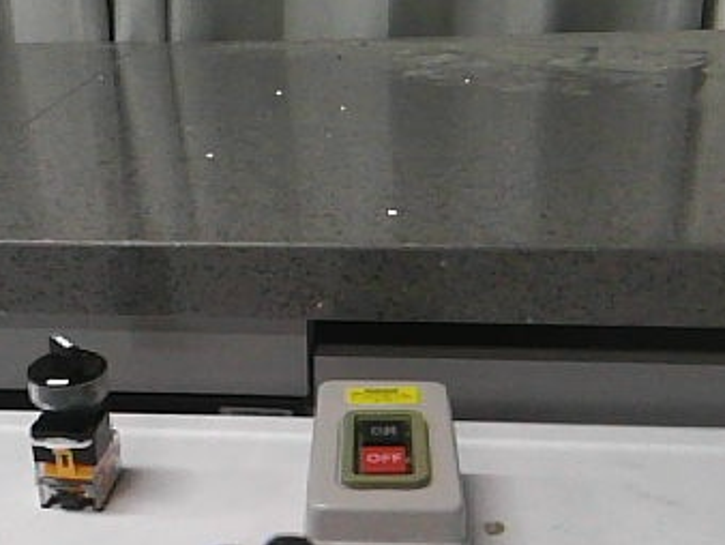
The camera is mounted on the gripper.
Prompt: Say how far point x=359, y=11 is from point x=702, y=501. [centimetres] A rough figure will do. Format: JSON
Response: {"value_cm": 72}

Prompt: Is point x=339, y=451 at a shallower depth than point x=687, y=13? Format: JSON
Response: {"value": true}

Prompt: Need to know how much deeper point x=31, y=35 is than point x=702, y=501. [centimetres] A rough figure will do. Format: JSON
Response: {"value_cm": 61}

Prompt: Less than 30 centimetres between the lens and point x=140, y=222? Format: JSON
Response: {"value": false}

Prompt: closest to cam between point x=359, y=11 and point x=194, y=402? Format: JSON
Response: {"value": "point x=194, y=402"}

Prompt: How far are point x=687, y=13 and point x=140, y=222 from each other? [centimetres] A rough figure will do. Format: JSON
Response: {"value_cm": 73}

